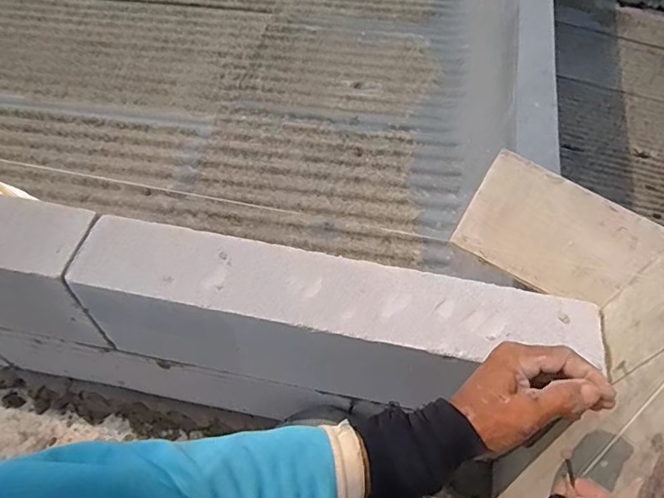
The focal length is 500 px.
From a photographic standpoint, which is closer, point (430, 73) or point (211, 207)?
point (211, 207)

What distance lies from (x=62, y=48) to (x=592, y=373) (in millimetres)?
2457

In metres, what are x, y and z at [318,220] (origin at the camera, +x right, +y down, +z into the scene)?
(-0.042, -0.091, 1.615)

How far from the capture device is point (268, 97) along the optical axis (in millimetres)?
1980

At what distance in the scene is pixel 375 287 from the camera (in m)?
0.572

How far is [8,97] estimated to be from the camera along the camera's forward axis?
1965mm

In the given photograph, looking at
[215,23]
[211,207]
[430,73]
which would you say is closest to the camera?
[211,207]

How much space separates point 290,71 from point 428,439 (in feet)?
6.251

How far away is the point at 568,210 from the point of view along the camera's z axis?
1162 mm

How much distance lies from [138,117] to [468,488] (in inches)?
66.05

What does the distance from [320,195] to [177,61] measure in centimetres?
97.3

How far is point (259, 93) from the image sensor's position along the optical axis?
1996 millimetres

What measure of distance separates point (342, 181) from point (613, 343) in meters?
1.244

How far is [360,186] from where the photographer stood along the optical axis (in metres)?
1.680

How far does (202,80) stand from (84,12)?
0.852 meters

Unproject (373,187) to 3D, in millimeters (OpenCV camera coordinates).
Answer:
(141, -206, 1683)

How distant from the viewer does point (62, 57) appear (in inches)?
85.49

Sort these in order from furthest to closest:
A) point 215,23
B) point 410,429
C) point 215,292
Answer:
point 215,23
point 215,292
point 410,429

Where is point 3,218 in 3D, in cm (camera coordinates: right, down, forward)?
(-38.3, -3.6, 58.6)

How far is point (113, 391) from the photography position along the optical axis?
86.3 cm

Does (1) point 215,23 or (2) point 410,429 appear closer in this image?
(2) point 410,429

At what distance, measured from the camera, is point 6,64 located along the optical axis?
6.598ft

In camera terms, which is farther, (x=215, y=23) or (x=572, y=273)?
(x=215, y=23)
